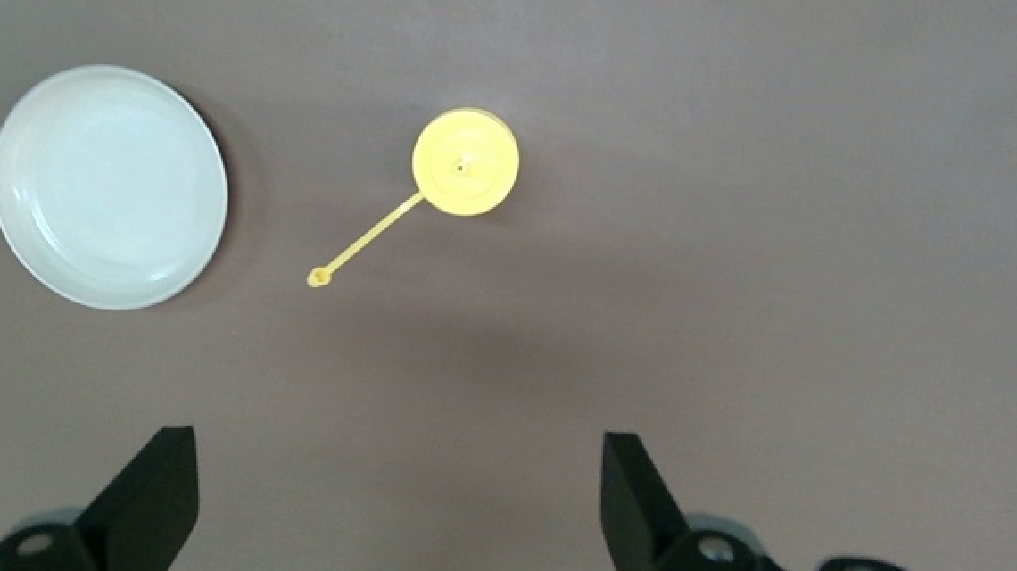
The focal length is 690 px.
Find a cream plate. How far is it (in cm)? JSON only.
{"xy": [107, 172], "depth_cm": 57.6}
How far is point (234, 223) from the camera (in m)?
0.581
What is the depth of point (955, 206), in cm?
54.6
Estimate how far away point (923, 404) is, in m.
0.565
